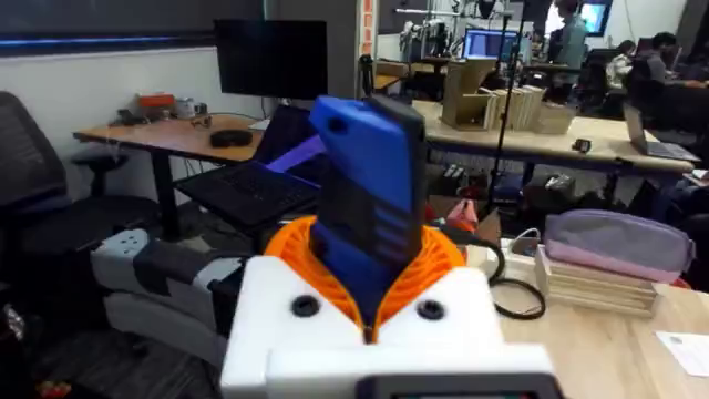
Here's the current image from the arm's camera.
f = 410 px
[INFO] more distant: the spot at [455, 64] or the spot at [203, 71]: spot at [203, 71]
[INFO] larger camera distance the spot at [225, 333] or the spot at [160, 164]: spot at [160, 164]
[INFO] depth reading for the spot at [84, 69] (m): 2.1
[INFO] estimated depth of the spot at [546, 192] (m): 2.4
[INFO] the spot at [257, 39] depth (from camera) (m): 1.9
[INFO] the spot at [203, 71] to the spot at [455, 64] dist (m): 1.8
[INFO] distance from the spot at [84, 69] to the spot at [160, 164] (m): 0.6
